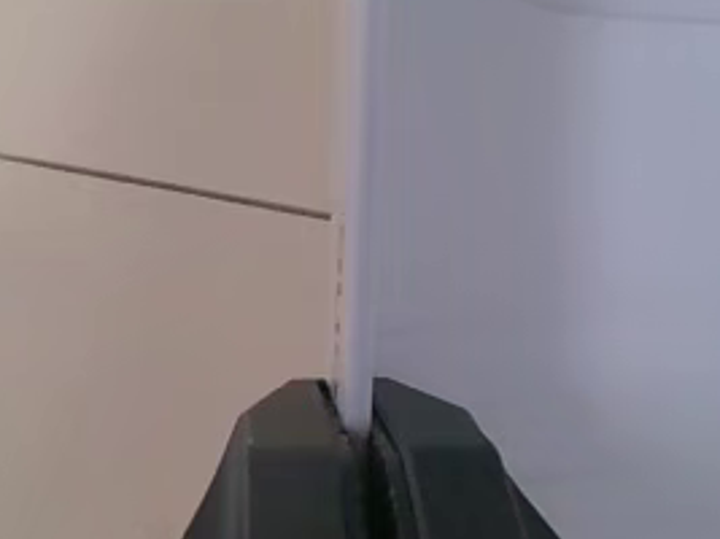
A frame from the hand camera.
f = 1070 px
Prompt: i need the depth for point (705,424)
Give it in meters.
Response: About 0.114m from the camera.

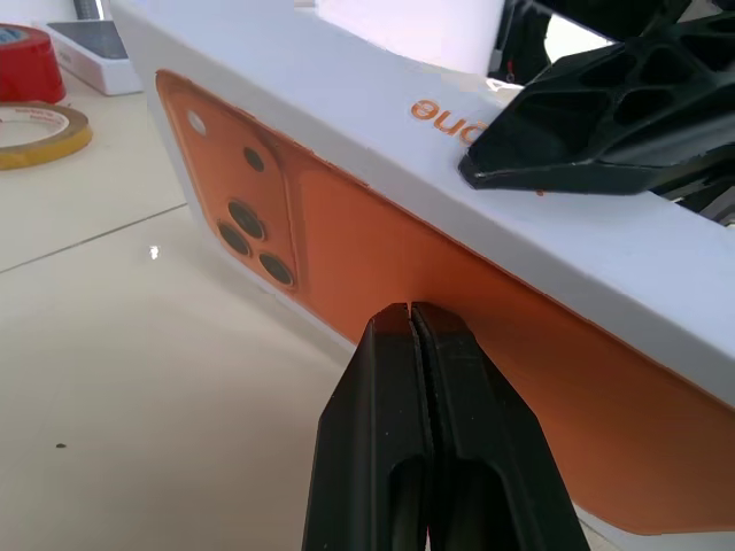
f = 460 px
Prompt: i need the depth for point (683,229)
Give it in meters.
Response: About 0.074m from the camera.

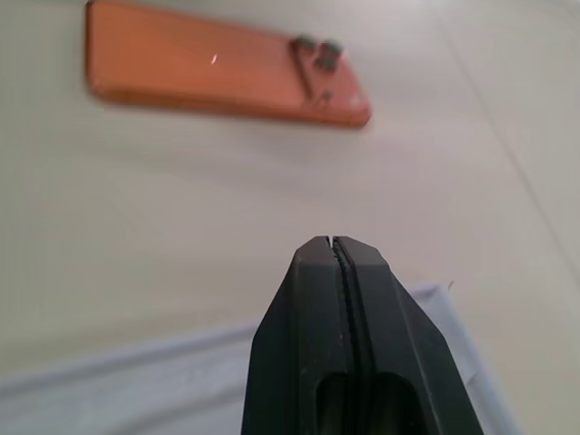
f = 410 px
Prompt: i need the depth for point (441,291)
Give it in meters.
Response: About 0.195m from the camera.

